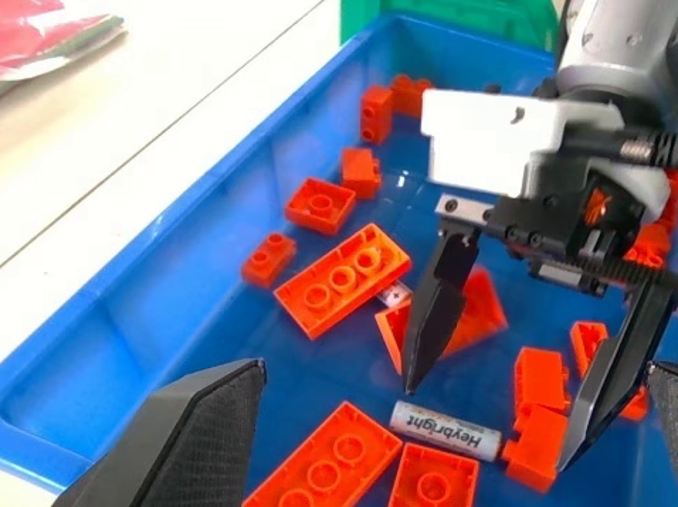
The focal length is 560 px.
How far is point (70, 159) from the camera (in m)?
0.320
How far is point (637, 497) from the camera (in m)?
0.222
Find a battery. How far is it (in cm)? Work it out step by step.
Position in the image: (454, 434)
Edge pixels: (391, 414), (498, 448)
Apparent span = √((498 - 391)² + (448 - 414)²) = 112 px
Actual span ≈ 4.4 cm
Depth = focal length · actual span / apparent span = 560 · 4.4 / 112 = 22.0 cm
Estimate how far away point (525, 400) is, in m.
0.235
